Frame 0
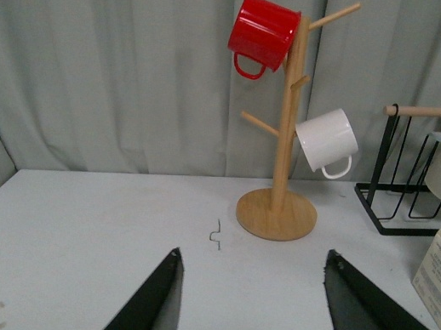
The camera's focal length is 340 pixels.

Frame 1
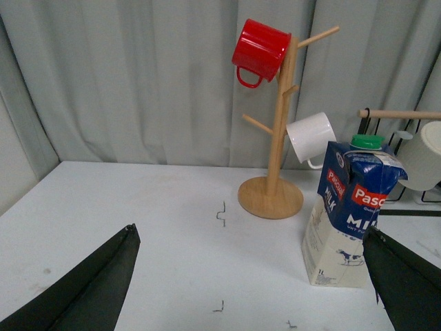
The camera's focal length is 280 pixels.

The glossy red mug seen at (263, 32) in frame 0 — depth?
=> ~14.9 in.
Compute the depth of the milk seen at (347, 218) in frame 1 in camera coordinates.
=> ~11.4 in.
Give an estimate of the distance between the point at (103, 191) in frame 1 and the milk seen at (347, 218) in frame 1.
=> ~18.1 in.
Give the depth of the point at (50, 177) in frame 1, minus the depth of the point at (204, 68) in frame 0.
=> 3.2 in.
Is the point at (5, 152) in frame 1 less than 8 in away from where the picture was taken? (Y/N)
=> N.
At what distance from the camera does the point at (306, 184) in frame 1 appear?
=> ~23.0 in.
